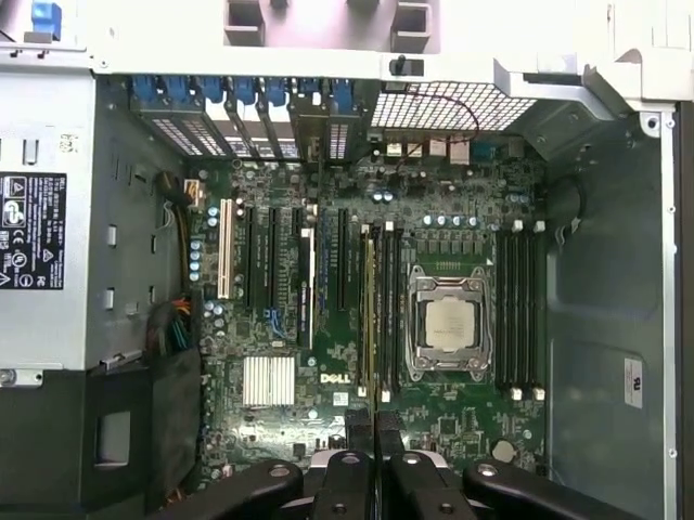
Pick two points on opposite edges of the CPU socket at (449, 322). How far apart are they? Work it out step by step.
Physical size ~ 8.2 cm
Edges: (447, 370), (451, 278)
Size in pixels = sqrt((451 - 447)**2 + (370 - 278)**2) = 92 px
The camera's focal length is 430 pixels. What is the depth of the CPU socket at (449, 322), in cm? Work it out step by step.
Distance = focal length * physical size / size in pixels = 430 * 8.2 / 92 = 38.3 cm
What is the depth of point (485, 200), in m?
0.39
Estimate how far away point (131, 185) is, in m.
0.29
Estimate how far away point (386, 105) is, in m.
0.31
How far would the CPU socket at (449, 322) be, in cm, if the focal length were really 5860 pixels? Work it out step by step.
Distance = focal length * physical size / size in pixels = 5860 * 8.2 / 92 = 522.3 cm
